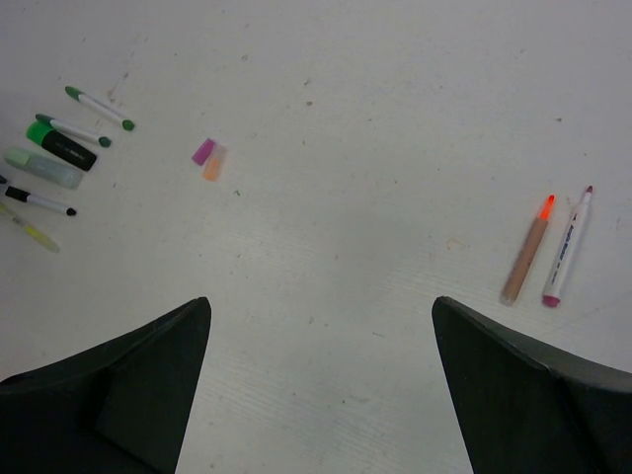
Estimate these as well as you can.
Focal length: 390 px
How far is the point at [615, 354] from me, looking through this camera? From the viewpoint of this photo, the point at [615, 354] is 12.1 in away.
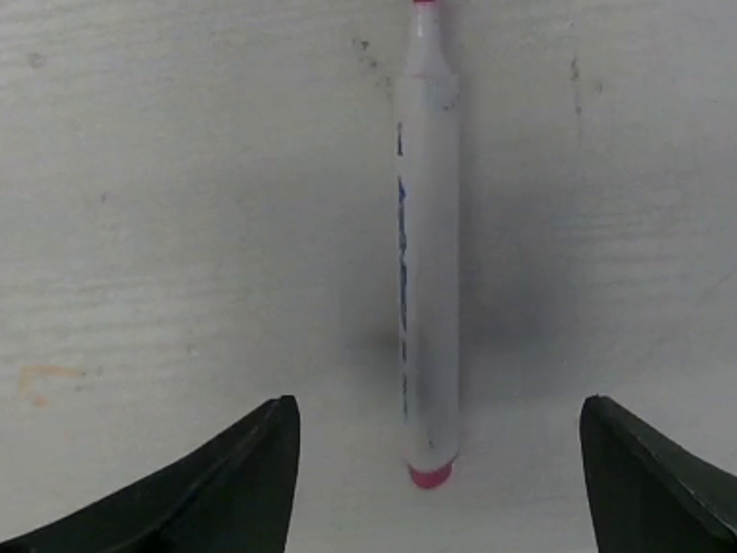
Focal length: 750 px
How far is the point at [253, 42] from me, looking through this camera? From the viewpoint of this photo, the point at [253, 42] is 5.9 in away.
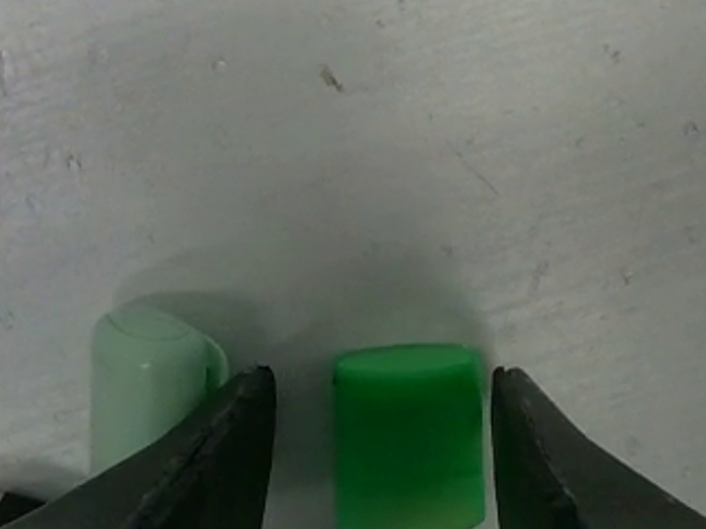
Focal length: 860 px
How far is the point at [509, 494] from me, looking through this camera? From the viewpoint of this photo, the point at [509, 494] is 4.6 in away.
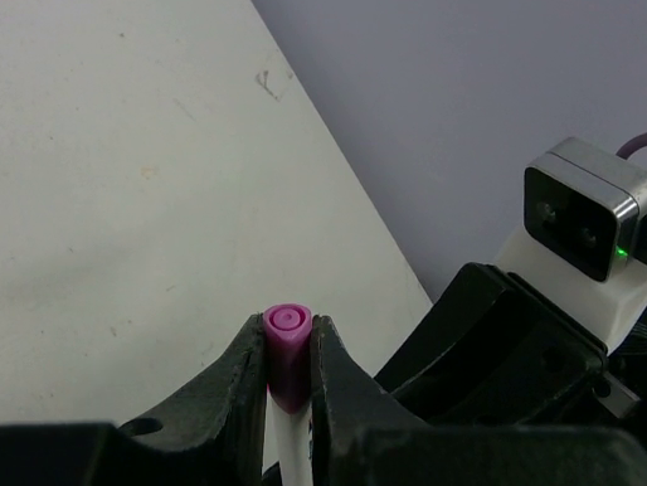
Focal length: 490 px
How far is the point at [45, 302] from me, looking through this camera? From the viewpoint of this photo, the point at [45, 302] is 12.6 in away.
